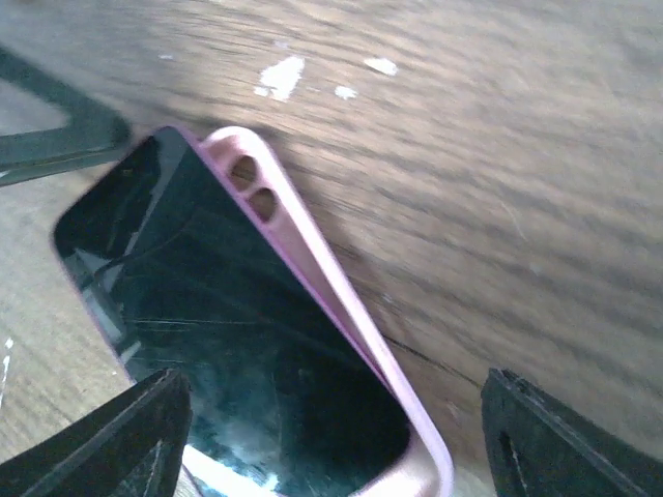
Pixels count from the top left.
Which half of the photo should I crop off to keep the phone located at (190, 285), left or right?
Answer:
Right.
Should an alarm that triggers when the phone located at (190, 285) is right of the gripper in the camera view stay silent?
Answer:
Yes.
